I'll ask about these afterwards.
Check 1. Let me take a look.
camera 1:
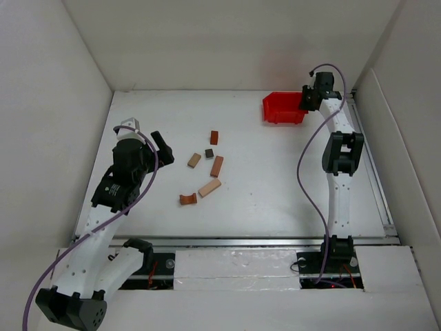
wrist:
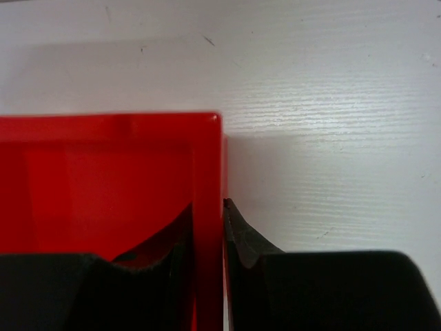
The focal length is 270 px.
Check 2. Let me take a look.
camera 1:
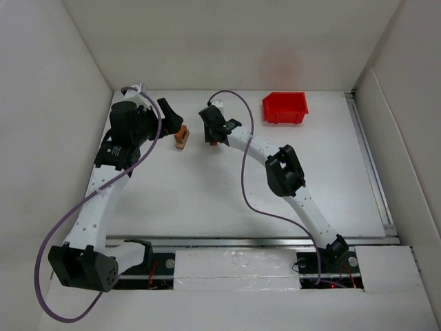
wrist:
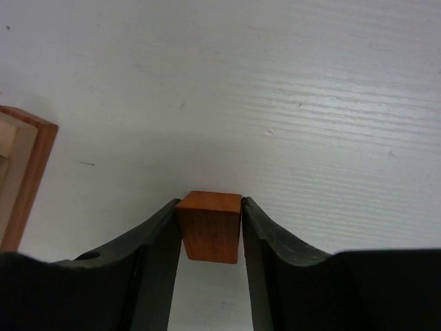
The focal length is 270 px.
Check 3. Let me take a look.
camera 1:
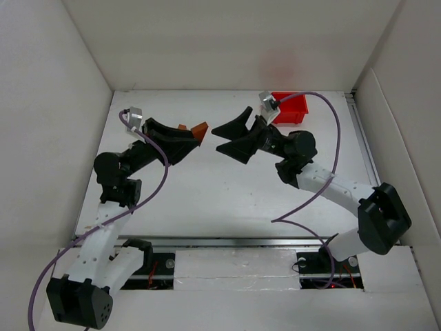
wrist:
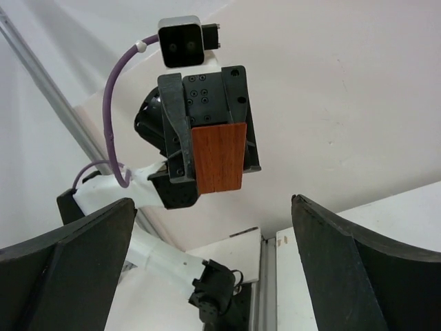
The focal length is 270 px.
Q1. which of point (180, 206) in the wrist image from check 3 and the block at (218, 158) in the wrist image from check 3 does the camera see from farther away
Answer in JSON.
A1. {"value": "point (180, 206) in the wrist image from check 3"}

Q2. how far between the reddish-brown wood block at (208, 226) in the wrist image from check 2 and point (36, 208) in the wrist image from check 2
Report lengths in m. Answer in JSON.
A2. {"value_m": 0.113}

